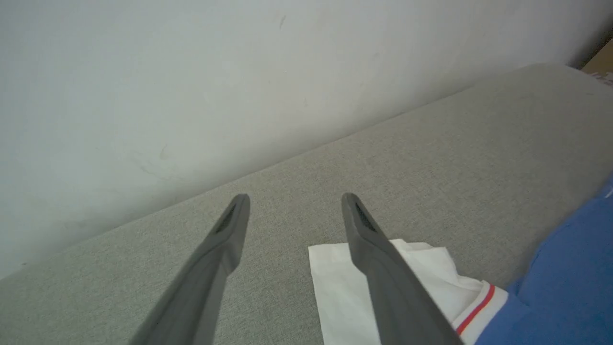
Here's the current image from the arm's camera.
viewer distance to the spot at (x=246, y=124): 37.0 cm
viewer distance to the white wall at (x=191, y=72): 27.4 cm
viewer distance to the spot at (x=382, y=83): 42.5 cm
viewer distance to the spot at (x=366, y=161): 32.2 cm
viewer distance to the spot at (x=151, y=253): 26.0 cm
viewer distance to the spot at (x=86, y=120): 26.5 cm
